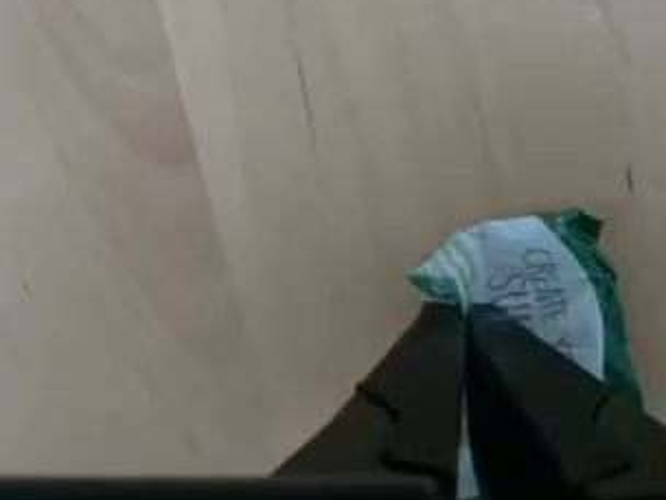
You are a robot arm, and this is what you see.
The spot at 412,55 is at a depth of 0.113 m.
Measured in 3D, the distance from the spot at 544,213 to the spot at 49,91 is 0.092 m.
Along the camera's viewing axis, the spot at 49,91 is 0.134 m out.
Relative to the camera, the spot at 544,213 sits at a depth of 0.111 m.
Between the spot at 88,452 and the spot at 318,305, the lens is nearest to the spot at 318,305.
